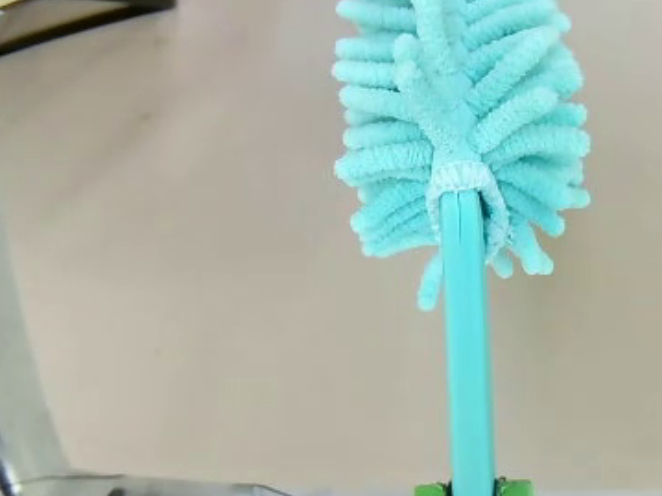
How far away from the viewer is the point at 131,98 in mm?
497

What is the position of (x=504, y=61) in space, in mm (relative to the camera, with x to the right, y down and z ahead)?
(39, -44, 150)

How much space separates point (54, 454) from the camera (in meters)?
1.861

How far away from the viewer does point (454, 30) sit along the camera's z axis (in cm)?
15.4

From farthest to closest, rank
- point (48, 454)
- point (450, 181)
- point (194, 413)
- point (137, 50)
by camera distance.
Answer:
point (48, 454)
point (194, 413)
point (137, 50)
point (450, 181)

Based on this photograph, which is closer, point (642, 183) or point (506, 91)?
point (506, 91)

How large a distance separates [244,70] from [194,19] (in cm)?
5.6

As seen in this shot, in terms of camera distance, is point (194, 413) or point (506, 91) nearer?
point (506, 91)

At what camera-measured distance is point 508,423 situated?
1.596 ft

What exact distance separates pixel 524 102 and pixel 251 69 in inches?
13.66

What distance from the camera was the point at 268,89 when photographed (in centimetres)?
46.7

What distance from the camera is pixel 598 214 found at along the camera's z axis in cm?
43.0

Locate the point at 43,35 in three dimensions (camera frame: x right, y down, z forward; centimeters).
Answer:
(-23.9, -17.7, 50.2)

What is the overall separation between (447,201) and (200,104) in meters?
0.370

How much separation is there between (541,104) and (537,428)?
15.38 inches

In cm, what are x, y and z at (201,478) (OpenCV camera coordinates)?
(-12.1, 20.4, 57.5)

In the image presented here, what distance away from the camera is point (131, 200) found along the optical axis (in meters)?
0.519

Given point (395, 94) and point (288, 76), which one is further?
point (288, 76)

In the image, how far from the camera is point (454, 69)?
15.1 cm

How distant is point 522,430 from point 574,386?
5.5cm

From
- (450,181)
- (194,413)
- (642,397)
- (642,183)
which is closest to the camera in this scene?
(450,181)

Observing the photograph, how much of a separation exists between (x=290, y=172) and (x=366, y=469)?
24.6cm

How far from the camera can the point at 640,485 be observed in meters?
0.472
